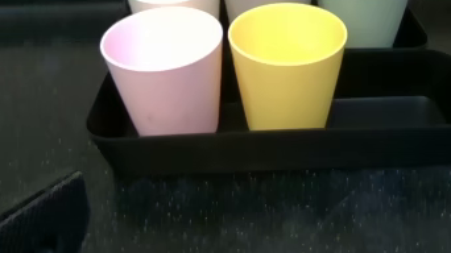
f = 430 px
The pink cup, as compared with the tray @ [406, 146], is found further to the left in the image.
The vertical direction in the picture that takes the pink cup to the tray @ [406, 146] is down.
